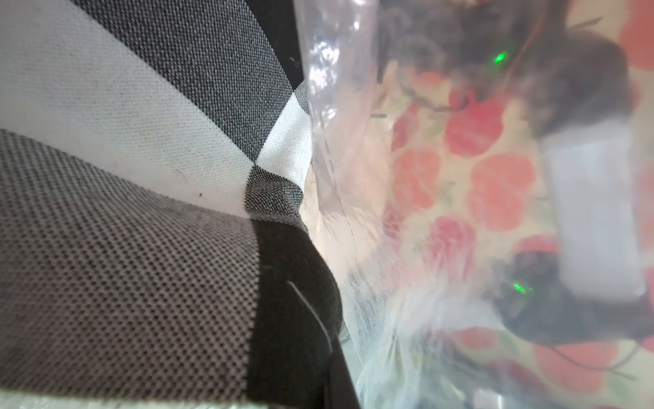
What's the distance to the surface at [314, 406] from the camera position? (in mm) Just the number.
59
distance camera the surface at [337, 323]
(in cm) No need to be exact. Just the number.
8
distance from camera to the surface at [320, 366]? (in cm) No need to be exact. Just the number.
7
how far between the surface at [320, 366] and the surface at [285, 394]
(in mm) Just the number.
15
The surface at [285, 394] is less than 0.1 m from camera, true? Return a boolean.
true
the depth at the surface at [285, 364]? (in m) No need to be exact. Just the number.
0.05
